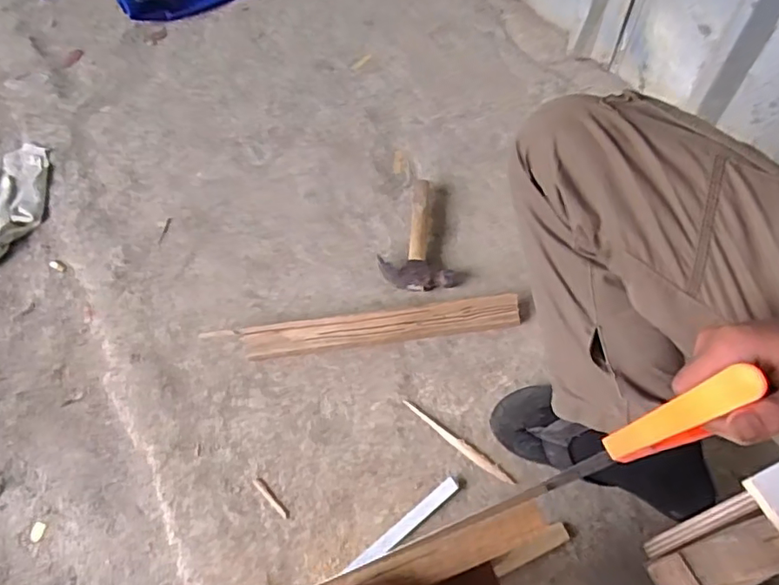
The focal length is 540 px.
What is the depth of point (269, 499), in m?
0.728
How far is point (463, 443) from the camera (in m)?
0.760
